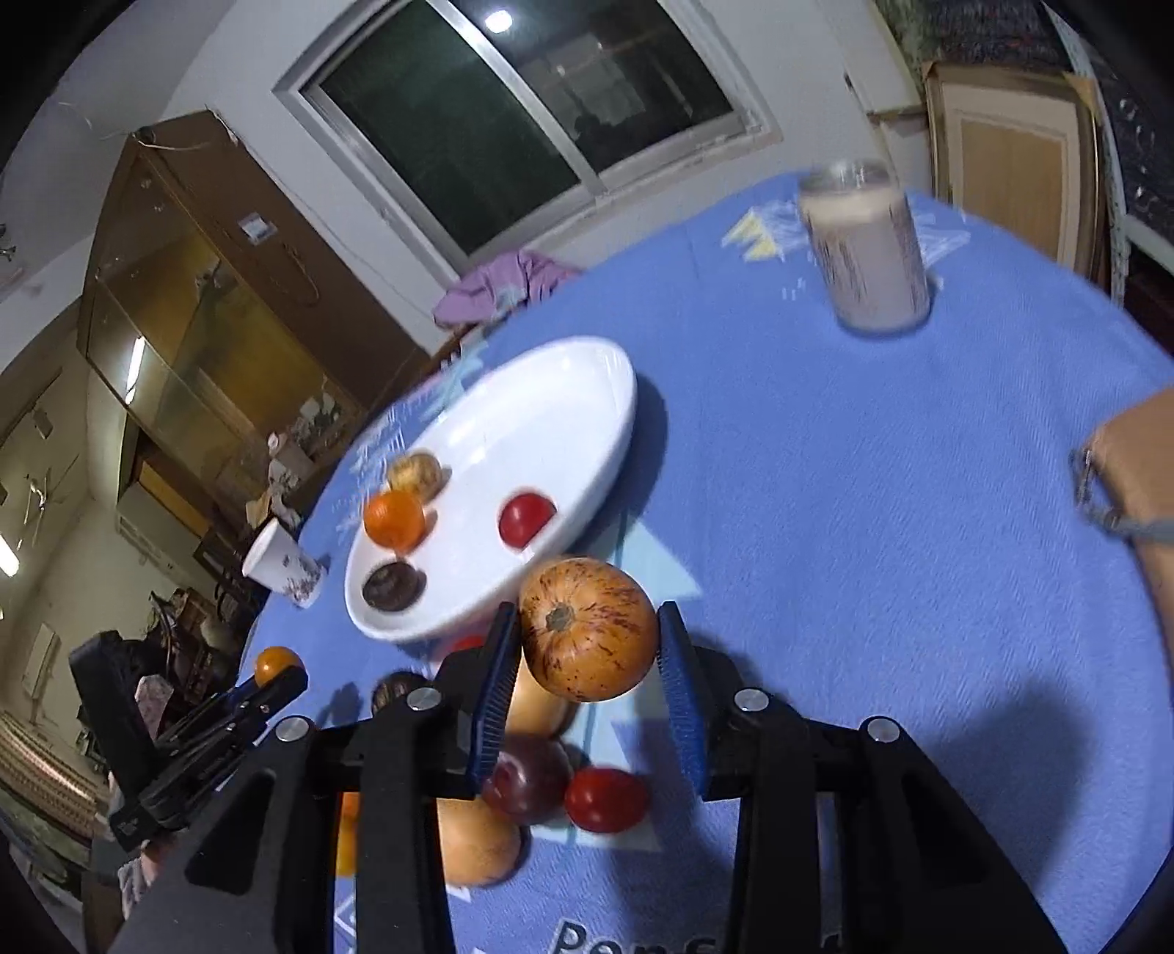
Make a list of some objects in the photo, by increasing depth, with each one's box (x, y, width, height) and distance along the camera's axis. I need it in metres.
red cherry tomato: [564, 767, 85, 67]; 0.120 m
light orange round fruit: [436, 798, 85, 88]; 0.128 m
light orange round fruit: [505, 657, 67, 81]; 0.162 m
red cherry tomato: [498, 492, 58, 58]; 0.224 m
white oval plate: [345, 338, 291, 304]; 0.327 m
white paper cup: [242, 518, 84, 90]; 0.381 m
purple cloth: [433, 250, 147, 77]; 1.062 m

